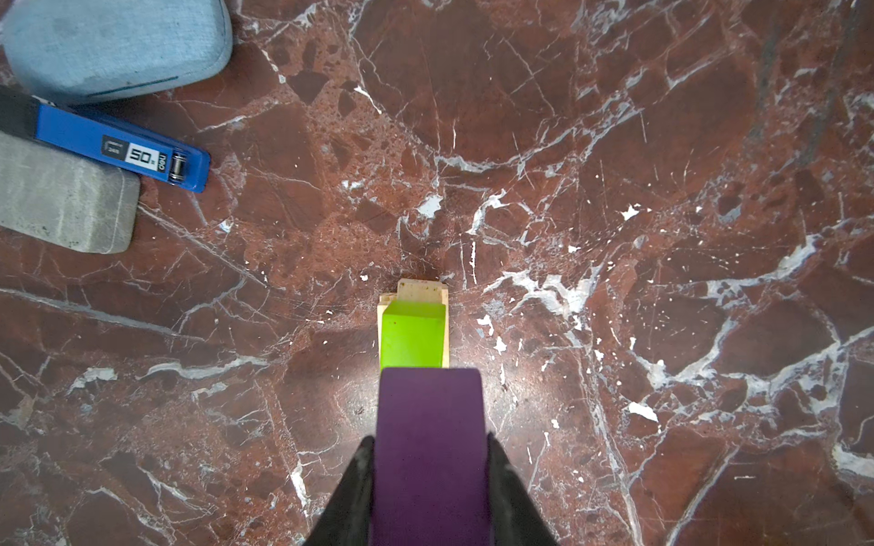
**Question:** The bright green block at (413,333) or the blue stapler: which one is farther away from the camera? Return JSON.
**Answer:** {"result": "blue stapler"}

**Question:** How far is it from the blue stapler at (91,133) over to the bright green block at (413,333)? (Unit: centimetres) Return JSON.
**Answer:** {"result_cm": 26.2}

